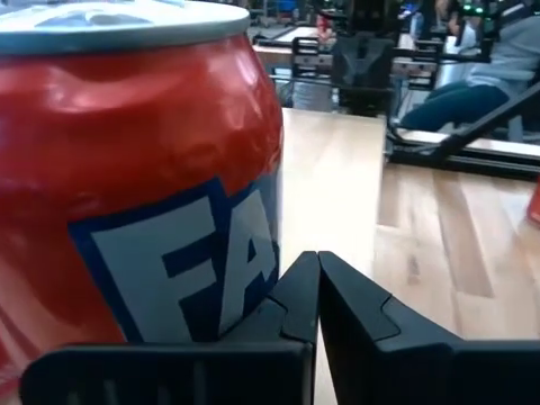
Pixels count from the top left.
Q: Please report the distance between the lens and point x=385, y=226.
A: I'd estimate 477 mm.
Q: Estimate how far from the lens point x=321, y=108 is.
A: Point x=321, y=108 sits about 466 mm away.
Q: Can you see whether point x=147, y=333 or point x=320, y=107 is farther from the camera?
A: Point x=320, y=107 is deeper.
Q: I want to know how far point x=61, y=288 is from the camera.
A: The depth is 66 mm.
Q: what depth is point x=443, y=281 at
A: I'd say 388 mm.
